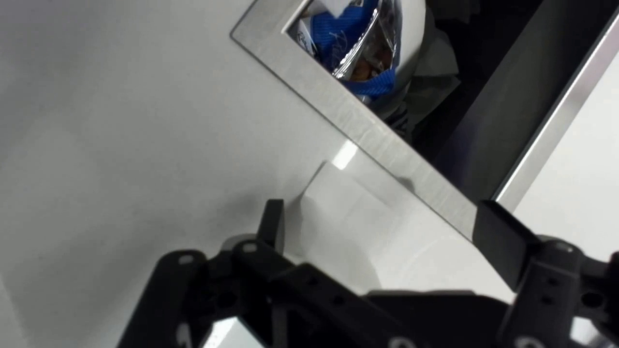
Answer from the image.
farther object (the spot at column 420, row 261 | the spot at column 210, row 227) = spot at column 420, row 261
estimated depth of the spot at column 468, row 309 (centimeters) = 9
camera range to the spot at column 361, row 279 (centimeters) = 19
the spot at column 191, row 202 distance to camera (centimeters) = 16
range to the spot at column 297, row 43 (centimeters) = 16
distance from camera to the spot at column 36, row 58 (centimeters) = 13
